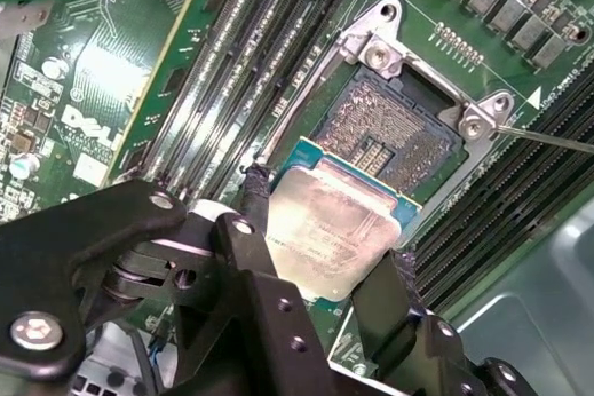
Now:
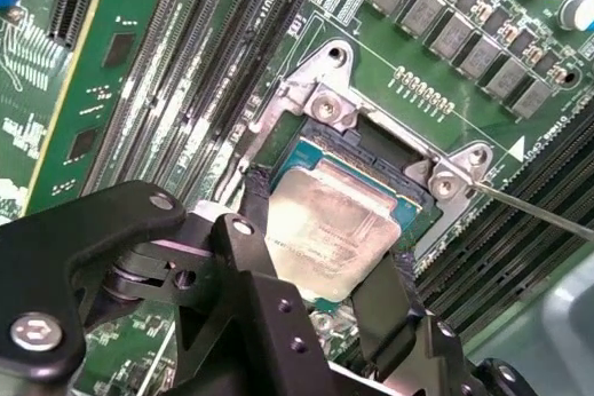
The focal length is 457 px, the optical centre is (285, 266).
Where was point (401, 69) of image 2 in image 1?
[440, 24]
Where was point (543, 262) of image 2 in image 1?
[553, 202]
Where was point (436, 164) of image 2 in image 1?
[466, 108]
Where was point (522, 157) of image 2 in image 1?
[538, 105]
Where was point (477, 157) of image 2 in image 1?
[500, 105]
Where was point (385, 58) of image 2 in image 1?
[427, 15]
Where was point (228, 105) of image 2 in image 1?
[294, 53]
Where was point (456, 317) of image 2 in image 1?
[475, 253]
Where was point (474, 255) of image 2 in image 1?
[493, 195]
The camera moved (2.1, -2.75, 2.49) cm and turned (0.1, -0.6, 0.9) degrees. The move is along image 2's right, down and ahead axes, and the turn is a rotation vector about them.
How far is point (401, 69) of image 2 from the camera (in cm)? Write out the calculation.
In image 1: (440, 24)
Lens distortion: small
With the camera's turn undone = (440, 24) rotated by (-0.1, 0.6, -0.9) degrees = (441, 22)
Disparity in y = 22 − 69 = -47 px
Pixels from centre = 22 − 266 = -244 px
Depth = (focal length × move down − pixels from centre × move ahead) / disparity = (457 × (-2.75) − (-244) × 2.49) / (-47) = (-1256.75 − (-607.56)) / (-47) = -649.19 / (-47) = 13.8 cm
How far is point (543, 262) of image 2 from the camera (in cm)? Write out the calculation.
In image 1: (553, 202)
Lens distortion: small
With the camera's turn undone = (553, 202) rotated by (-0.1, 0.6, -0.9) degrees = (558, 198)
Disparity in y = 198 − 262 = -64 px
Pixels from centre = 198 − 266 = -68 px
Depth = (focal length × move down − pixels from centre × move ahead) / disparity = (457 × (-2.75) − (-68) × 2.49) / (-64) = (-1256.75 − (-169.32)) / (-64) = -1087.43 / (-64) = 17.0 cm
